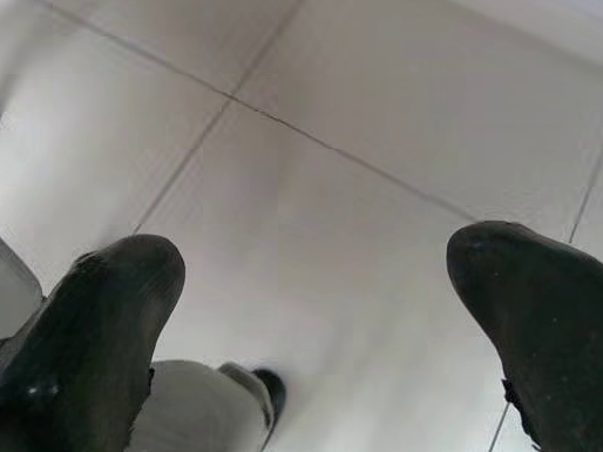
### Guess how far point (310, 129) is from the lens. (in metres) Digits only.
0.728

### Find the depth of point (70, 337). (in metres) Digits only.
0.061

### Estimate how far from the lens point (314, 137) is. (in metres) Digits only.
0.723

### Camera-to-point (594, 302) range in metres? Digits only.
0.068

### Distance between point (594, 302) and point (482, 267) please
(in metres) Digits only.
0.024

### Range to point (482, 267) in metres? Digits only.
0.091

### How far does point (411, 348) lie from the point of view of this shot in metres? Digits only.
0.628

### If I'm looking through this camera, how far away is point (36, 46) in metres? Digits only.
0.763

